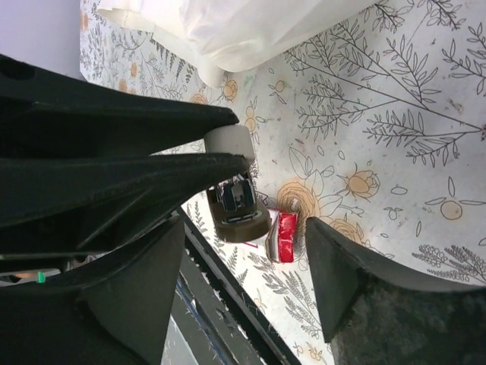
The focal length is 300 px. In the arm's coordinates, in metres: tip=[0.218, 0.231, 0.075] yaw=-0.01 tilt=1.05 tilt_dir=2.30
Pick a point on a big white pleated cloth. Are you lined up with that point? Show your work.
Big white pleated cloth: pixel (222, 36)
Spot straight below the gripper: (328, 201)
Gap right in the picture ≈ -0.054 m
Gap up in the picture ≈ 0.105 m
Picture right, in the arm's axes = (cos(yaw), sin(yaw)) = (cos(-0.01), sin(-0.01)) = (1.000, -0.010)
Picture up, in the arm's axes = (-sin(yaw), cos(yaw)) = (0.010, 1.000)
Move = gap right * picture right + gap up * picture up = -0.054 * (1.000, -0.010) + 0.105 * (0.010, 1.000) = (-0.053, 0.106) m
Target = tip + move = (0.218, 0.231) + (-0.053, 0.106) = (0.165, 0.337) m
Length of the move = sqrt((-0.053)^2 + 0.106^2) = 0.119 m
Lined up (within 0.02 m)? 0.119 >= 0.02, so no
